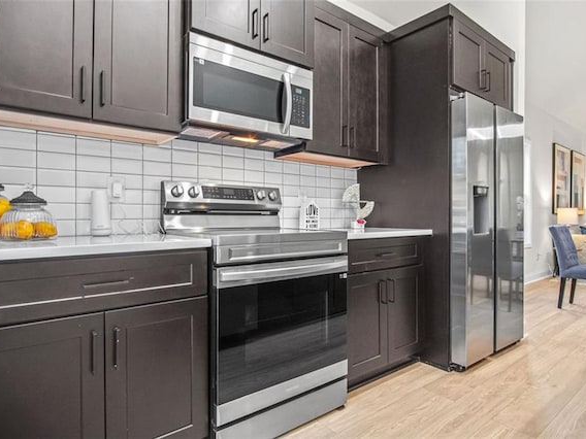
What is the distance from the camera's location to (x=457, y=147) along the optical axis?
2.44 meters

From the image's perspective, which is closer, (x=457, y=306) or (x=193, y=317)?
(x=193, y=317)

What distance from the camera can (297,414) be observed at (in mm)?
1803

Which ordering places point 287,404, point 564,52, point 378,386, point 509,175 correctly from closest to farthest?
point 287,404 → point 378,386 → point 509,175 → point 564,52

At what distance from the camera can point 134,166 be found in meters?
1.94

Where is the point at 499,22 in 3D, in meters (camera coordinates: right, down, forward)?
(1.89, -1.80, 3.51)

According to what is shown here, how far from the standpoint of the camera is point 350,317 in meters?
2.13

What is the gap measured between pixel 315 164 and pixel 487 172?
3.87 feet

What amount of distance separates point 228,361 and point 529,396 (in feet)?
5.72

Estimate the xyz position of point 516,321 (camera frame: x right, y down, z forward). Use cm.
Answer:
(170, 77, 293)

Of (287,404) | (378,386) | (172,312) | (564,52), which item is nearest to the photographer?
(172,312)

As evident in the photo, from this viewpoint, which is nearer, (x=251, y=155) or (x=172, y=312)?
(x=172, y=312)

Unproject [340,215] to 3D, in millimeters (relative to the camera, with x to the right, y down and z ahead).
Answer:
(373, -28, 2973)

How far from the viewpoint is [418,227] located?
264cm

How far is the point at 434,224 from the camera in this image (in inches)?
101

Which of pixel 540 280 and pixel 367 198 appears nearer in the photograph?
pixel 367 198

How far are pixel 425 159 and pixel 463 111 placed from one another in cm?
37

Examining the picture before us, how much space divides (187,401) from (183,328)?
0.30 metres

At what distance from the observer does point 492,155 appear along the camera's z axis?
2.67 m

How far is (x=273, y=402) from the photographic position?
1718 millimetres

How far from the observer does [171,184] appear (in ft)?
6.52

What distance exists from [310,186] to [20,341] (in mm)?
1967

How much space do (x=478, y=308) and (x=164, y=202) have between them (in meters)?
2.11
